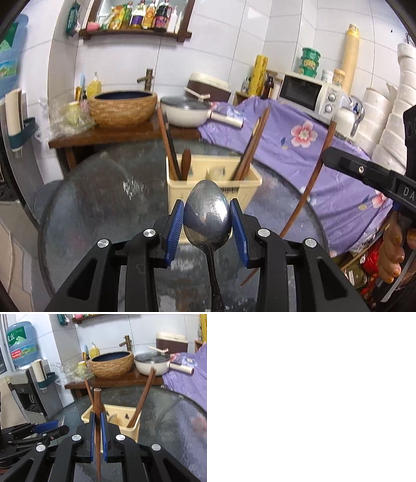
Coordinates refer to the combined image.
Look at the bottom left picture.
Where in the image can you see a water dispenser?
(29, 380)

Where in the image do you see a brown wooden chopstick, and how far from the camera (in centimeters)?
(97, 412), 12.6 centimeters

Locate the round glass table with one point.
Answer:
[182, 427]

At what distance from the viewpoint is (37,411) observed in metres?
0.972

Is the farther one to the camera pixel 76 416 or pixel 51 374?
pixel 51 374

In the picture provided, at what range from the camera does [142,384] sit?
0.759 metres

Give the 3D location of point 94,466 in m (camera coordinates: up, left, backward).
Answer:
(-0.218, 0.024, -0.320)

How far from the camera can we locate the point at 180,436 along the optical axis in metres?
0.330

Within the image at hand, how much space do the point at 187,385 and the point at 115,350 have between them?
80.7 cm

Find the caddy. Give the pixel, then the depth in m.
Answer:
(116, 419), 0.325 m

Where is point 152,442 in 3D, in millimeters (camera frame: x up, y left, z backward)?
(-156, -166, -354)

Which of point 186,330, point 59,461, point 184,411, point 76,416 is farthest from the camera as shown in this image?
point 186,330

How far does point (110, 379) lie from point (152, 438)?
592 millimetres

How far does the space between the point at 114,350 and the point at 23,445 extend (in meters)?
1.184

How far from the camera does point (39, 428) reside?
200mm

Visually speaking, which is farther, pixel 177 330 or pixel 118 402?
pixel 177 330

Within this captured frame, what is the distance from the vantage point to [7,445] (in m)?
0.123

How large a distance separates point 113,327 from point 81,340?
0.391 m

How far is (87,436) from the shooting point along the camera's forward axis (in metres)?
0.085

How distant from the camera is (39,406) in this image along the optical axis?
0.912 meters

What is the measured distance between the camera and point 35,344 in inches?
34.74
